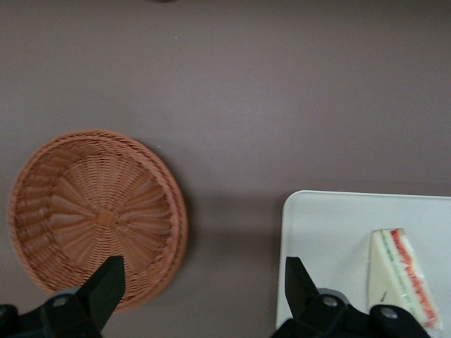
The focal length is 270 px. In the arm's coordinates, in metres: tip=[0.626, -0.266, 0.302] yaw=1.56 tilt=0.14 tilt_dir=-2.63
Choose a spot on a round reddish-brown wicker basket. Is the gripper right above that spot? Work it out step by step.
Round reddish-brown wicker basket: at (94, 196)
Going straight down, the gripper lands at: (232, 196)
Gap right in the image ≈ -0.232 m
Gap up in the image ≈ 0.001 m
Image right, in the arm's axes = (cos(yaw), sin(yaw)) = (cos(1.56), sin(1.56)) = (0.011, 1.000)
Image up, in the arm's axes = (-sin(yaw), cos(yaw)) = (-1.000, 0.011)
Move = gap right × image right + gap up × image up = -0.232 × (0.011, 1.000) + 0.001 × (-1.000, 0.011) = (-0.004, -0.232) m
New position = tip + move = (0.626, -0.266) + (-0.004, -0.232) = (0.622, -0.498) m
Length of the move = √((-0.004)² + (-0.232)²) = 0.232 m
Lined up (within 0.02 m)? 0.232 ≥ 0.02, so no
